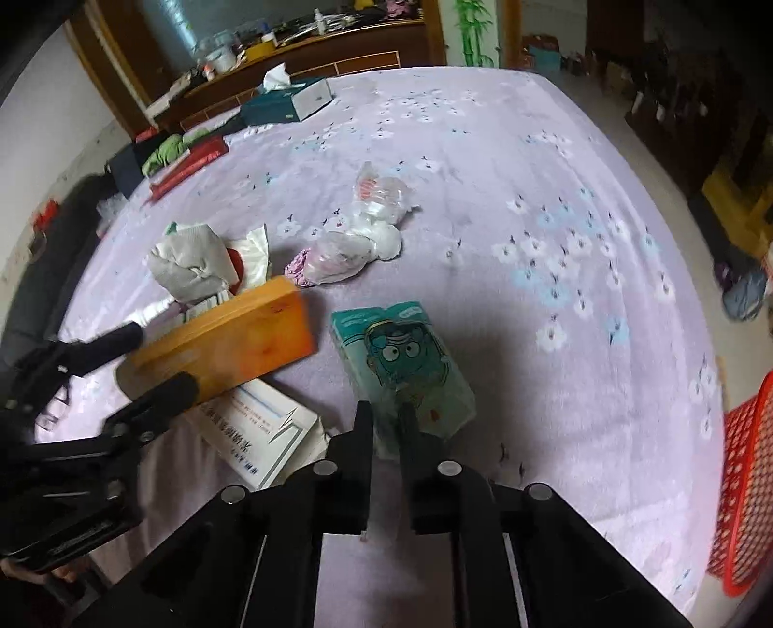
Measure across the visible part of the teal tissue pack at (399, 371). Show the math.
Physical span ≈ 4.5 cm
Opposite edges: (355, 388), (448, 353)
Apparent span = √((448 − 355)² + (388 − 353)²) = 99 px
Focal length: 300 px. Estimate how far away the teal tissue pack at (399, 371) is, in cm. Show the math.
Distance = focal length × physical span / apparent span = 300 × 4.5 / 99 = 13.6 cm
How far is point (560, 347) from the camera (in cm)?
15.3
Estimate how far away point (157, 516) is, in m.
0.149
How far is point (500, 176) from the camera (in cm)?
22.5
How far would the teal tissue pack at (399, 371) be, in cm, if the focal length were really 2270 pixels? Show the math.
Distance = focal length × physical span / apparent span = 2270 × 4.5 / 99 = 103.2 cm
